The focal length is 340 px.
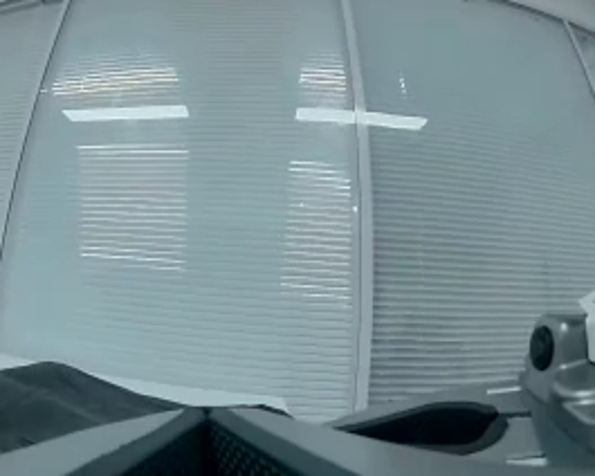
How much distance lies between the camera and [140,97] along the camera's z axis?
1002mm

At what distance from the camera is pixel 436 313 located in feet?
3.19

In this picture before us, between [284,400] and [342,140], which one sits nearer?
[284,400]

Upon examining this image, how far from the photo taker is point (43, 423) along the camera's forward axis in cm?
28.3

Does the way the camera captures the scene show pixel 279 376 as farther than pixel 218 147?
No

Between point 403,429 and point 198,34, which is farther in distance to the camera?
point 198,34

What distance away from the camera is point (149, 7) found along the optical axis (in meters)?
1.10

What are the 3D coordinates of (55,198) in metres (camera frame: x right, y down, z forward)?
(-0.757, -0.131, 0.886)

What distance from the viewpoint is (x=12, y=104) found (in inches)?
36.72

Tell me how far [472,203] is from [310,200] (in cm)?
52.4

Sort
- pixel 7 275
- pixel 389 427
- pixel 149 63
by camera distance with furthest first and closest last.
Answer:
1. pixel 149 63
2. pixel 7 275
3. pixel 389 427

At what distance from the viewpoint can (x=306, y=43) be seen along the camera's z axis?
113.1 cm

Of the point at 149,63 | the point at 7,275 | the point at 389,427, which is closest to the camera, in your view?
the point at 389,427

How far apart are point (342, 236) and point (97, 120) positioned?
877 mm

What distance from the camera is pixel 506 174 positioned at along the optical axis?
3.666ft

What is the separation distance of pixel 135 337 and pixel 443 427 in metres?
0.88

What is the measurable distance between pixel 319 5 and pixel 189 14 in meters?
0.50

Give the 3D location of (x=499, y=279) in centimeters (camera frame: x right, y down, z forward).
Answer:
(63.2, 12.4, 102.9)

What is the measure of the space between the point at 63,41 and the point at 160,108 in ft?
1.93

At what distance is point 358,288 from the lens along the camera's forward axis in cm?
95.5

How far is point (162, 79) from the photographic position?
1028 mm

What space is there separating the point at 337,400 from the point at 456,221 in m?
0.63

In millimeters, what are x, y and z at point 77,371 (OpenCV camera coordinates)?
(-348, 224, 450)
